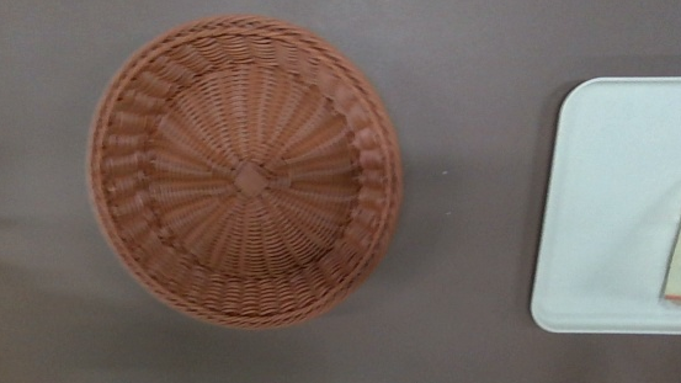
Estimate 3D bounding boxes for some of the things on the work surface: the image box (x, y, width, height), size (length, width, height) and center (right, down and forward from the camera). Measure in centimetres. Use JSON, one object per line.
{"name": "brown wicker basket", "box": [89, 16, 312, 313], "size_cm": [28.2, 28.0, 5.7], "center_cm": [-9.2, -1.2, 46.6]}

